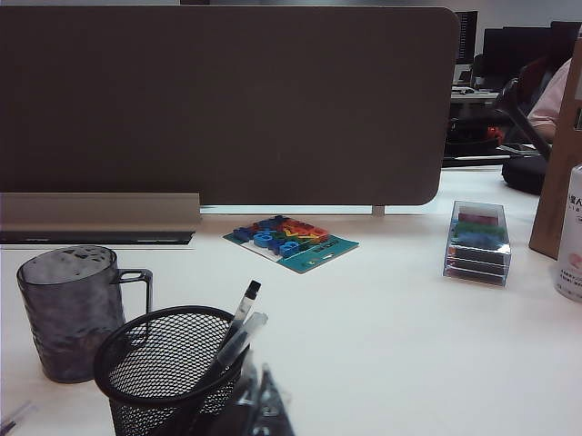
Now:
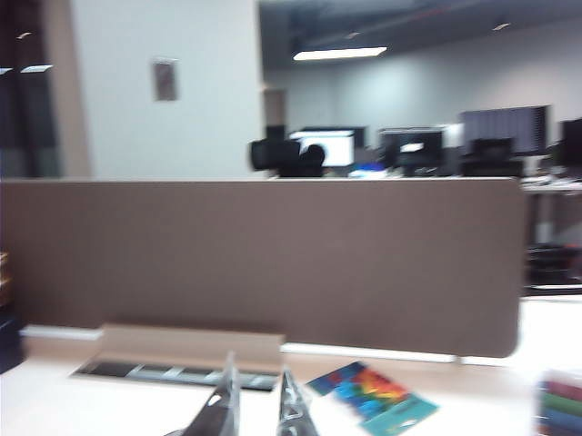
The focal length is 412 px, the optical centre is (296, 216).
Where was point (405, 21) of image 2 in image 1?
out of view
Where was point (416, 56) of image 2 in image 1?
out of view
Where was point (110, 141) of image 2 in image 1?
out of view
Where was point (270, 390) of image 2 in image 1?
[186, 242]
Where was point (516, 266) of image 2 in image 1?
[437, 107]
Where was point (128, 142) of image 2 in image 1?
hidden
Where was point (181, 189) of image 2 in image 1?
[62, 20]
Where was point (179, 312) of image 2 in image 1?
[77, 175]
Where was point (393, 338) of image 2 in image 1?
[315, 192]
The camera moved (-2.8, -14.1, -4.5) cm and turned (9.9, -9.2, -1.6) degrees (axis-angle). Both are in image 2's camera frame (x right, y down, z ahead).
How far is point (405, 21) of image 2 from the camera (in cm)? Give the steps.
Same point in image 1: out of view, so can't triangulate
Estimated depth ~ 505.8 cm
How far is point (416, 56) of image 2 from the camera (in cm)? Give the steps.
Same point in image 1: out of view, so can't triangulate
Estimated depth ~ 507.2 cm
